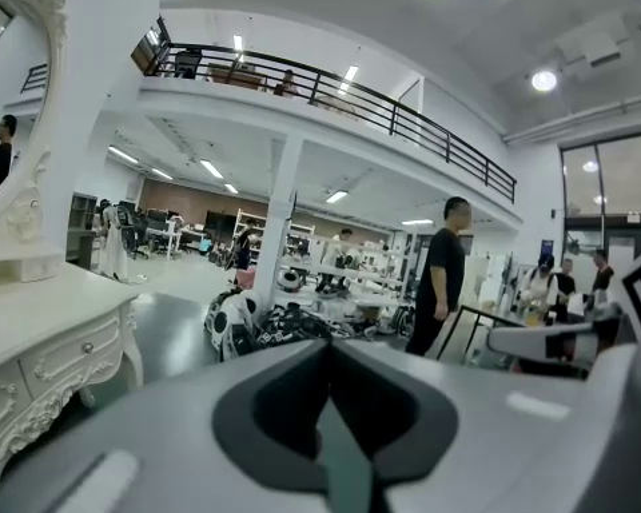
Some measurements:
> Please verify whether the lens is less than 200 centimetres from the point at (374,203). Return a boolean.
False
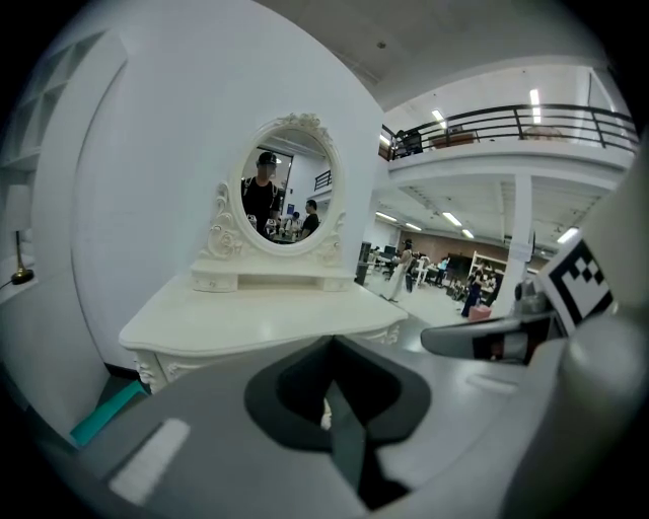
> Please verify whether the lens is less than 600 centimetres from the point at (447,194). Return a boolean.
True
